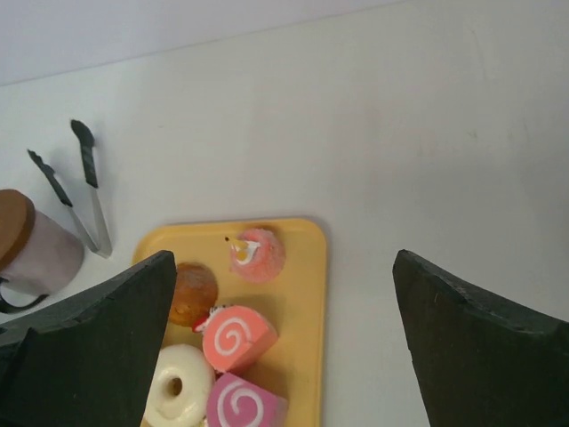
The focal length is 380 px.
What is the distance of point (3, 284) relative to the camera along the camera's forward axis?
400 millimetres

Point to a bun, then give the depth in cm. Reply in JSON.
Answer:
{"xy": [192, 291], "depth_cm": 37.5}

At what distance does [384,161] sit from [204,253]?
222 mm

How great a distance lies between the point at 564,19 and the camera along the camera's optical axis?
1.477 feet

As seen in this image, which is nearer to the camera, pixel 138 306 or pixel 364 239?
pixel 138 306

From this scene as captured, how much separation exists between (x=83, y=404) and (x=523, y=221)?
372mm

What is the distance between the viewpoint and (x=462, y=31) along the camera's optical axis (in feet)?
1.597

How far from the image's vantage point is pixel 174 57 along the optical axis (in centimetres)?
63.8

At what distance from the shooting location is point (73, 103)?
0.653 meters

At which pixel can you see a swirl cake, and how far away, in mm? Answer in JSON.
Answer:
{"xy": [236, 336], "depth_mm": 328}

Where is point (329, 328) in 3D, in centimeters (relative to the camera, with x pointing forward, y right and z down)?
(34.5, 4.1, 10.4)

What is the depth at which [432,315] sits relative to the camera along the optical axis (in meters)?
0.109

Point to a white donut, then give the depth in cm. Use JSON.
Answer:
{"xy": [172, 383], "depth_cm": 33.6}

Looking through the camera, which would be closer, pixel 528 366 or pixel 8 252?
pixel 528 366

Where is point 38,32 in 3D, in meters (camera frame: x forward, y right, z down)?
(0.644, -0.414, -0.305)

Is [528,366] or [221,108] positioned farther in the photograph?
[221,108]

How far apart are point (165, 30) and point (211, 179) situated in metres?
0.311

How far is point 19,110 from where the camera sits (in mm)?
688

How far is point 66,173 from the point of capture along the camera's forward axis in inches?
22.15

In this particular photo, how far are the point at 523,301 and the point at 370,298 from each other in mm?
125
